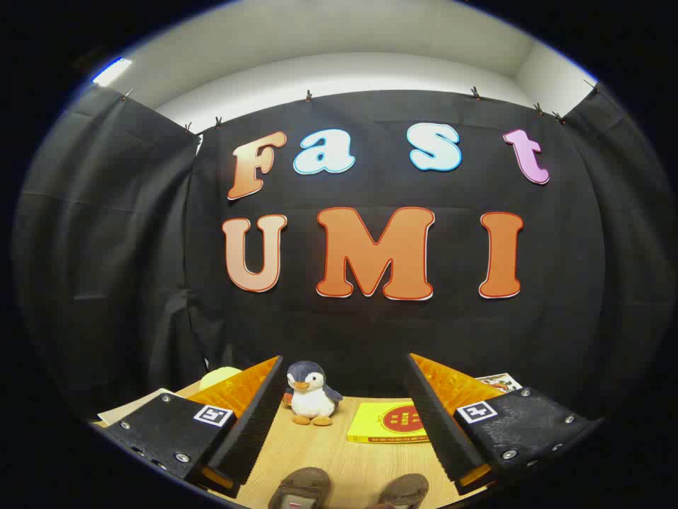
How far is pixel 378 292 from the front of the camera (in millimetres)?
722

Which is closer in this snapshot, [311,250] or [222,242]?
[311,250]

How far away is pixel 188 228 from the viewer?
3.323ft

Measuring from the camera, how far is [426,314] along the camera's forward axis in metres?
0.672

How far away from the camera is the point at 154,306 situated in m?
0.807

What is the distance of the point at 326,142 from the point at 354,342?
0.851 m

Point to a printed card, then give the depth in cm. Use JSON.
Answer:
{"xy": [501, 382], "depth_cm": 44.3}

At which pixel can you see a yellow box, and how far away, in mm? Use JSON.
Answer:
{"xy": [385, 423], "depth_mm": 400}

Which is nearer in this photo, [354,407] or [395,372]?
[354,407]

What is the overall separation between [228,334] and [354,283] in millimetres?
689

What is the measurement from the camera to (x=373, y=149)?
2.460 ft

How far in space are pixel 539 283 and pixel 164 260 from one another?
5.113ft

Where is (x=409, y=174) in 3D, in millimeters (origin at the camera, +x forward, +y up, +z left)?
(709, 307, -234)

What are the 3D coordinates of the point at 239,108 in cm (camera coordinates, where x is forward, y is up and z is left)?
(101.5, 100.1, 59.9)

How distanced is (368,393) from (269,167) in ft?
3.591

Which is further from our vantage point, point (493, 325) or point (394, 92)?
point (394, 92)

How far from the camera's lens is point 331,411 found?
19.13 inches

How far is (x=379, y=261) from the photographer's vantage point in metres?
0.722

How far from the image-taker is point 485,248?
63.0 centimetres

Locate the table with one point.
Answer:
(340,456)
